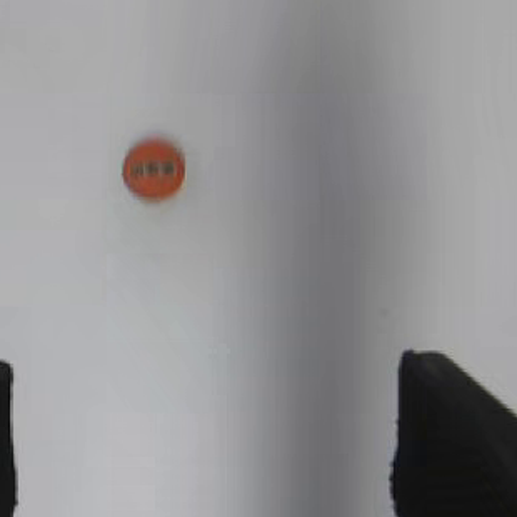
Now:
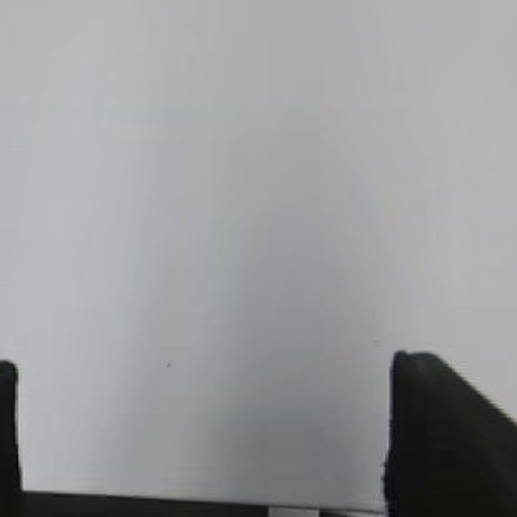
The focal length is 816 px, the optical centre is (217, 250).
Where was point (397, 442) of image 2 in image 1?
on the gripper
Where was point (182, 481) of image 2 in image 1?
out of view
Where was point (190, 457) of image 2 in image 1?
out of view
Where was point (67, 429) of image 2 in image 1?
out of view
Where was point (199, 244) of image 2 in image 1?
out of view
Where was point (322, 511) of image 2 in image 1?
out of view
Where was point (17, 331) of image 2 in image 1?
out of view
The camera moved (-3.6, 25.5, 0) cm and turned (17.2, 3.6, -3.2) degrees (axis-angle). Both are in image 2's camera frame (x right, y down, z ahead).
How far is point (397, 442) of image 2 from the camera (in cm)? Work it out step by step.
In image 1: it moves with the camera, so can't triangulate
Depth: about 11.5 cm
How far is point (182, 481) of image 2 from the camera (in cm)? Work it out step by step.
In image 1: out of view, so can't triangulate
Depth: about 31.0 cm
